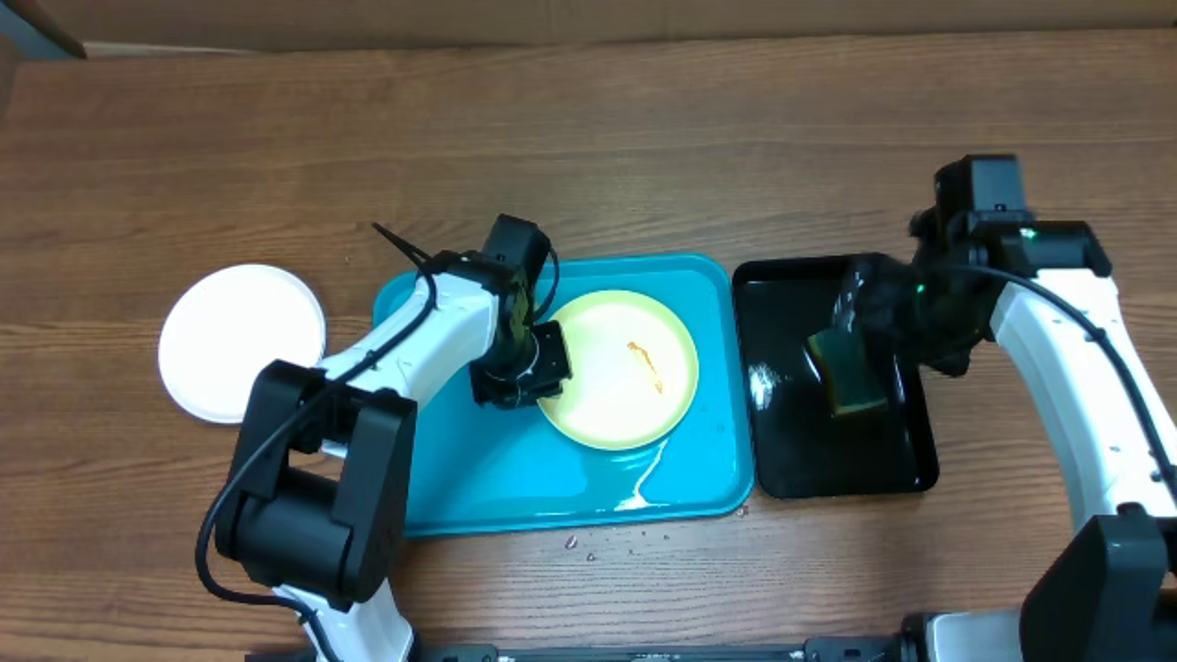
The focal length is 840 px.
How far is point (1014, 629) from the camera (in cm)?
54.6
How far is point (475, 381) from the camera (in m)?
0.838
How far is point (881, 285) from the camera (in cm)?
73.0
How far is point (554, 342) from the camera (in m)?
0.833
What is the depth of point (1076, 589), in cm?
43.6
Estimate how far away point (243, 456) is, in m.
0.482
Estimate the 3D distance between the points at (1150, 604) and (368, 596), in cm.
41.9
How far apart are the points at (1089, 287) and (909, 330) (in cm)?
19.8
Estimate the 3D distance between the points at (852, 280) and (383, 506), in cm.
46.7
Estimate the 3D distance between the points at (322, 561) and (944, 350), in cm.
53.7
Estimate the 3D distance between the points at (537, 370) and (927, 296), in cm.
35.9
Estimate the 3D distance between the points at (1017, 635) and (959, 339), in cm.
27.5
